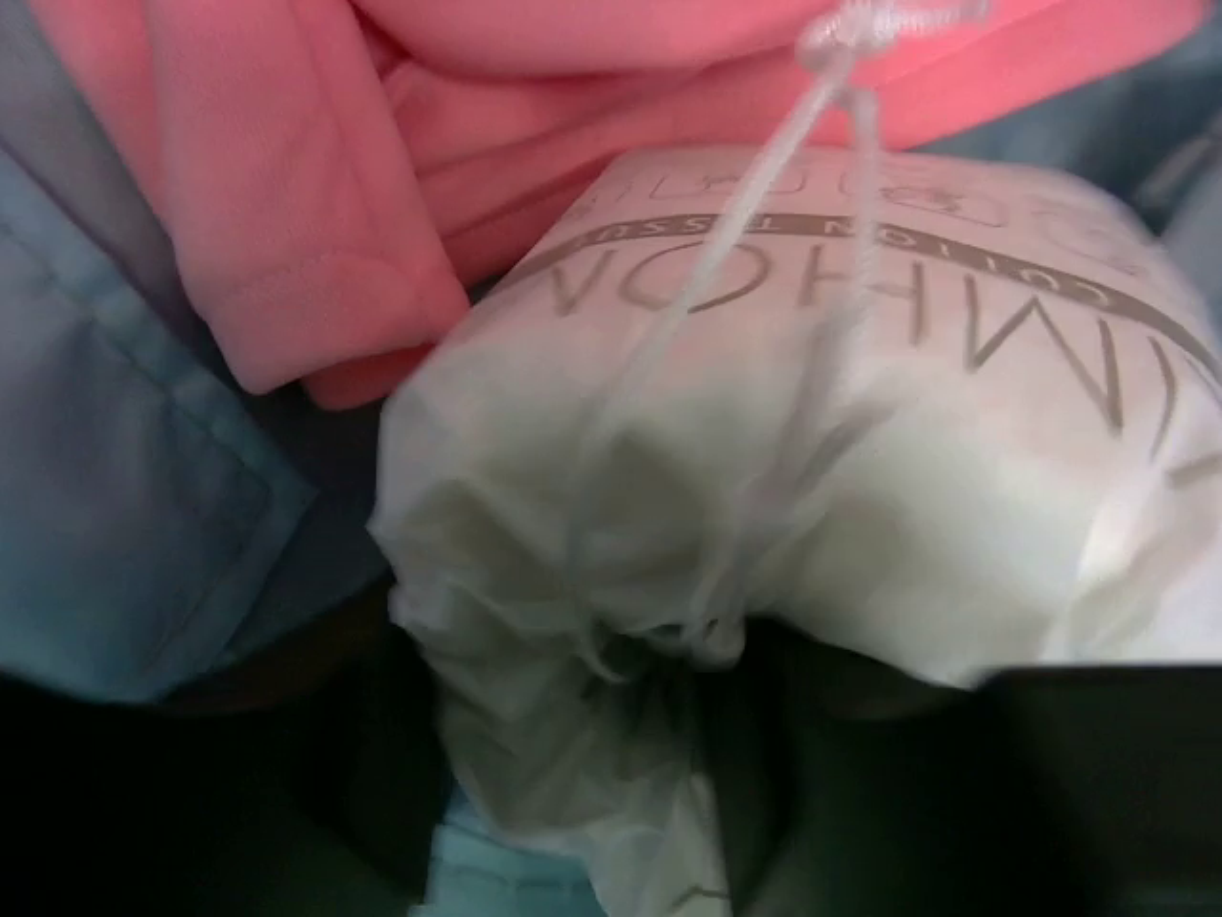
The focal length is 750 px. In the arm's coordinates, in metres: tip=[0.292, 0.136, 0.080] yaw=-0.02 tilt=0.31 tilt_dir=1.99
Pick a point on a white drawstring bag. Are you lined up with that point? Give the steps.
White drawstring bag: pixel (802, 459)
Where the gripper would land: (584, 552)
Offset right in the image ≈ 0.033 m
Offset up in the image ≈ 0.054 m
Image right, in the arm's axes = (cos(yaw), sin(yaw)) = (cos(-0.02), sin(-0.02)) = (1.000, -0.020)
Image up, in the arm's axes = (-sin(yaw), cos(yaw)) = (0.020, 1.000)
Move = offset right × image right + offset up × image up = 0.033 × (1.000, -0.020) + 0.054 × (0.020, 1.000) = (0.034, 0.053) m
Goal = tip + move = (0.292, 0.136) + (0.034, 0.053) = (0.326, 0.189) m
Distance to move = √(0.034² + 0.053²) = 0.063 m
Lined up (within 0.02 m)? 0.063 ≥ 0.02, so no
